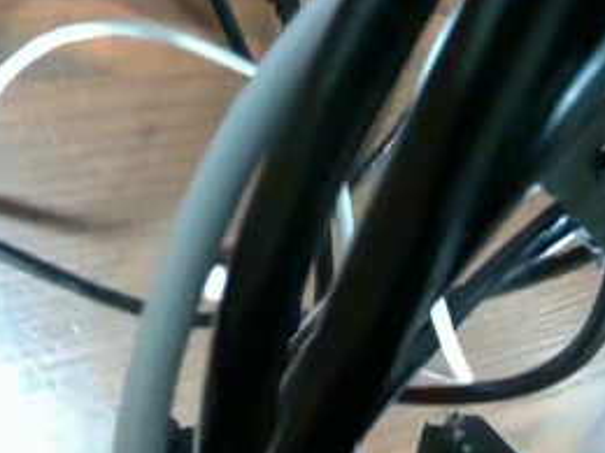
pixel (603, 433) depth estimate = 40.3 cm
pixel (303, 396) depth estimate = 7.0 cm
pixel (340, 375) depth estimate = 6.8 cm
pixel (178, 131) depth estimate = 21.9 cm
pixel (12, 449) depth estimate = 22.0 cm
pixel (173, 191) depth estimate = 22.5 cm
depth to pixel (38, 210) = 20.4 cm
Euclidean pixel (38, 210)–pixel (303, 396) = 15.3 cm
